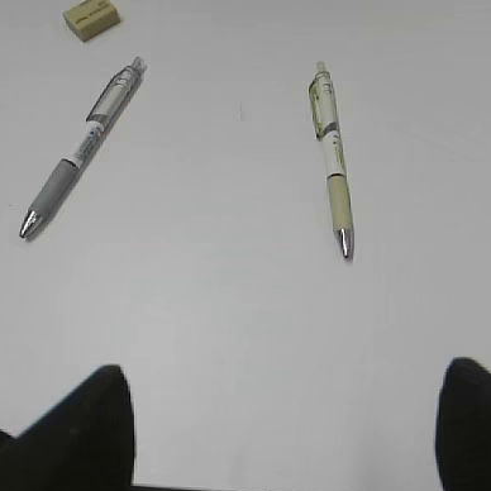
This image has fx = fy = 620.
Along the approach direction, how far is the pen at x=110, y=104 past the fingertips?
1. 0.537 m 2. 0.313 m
2
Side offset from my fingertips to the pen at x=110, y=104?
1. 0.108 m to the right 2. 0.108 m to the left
2
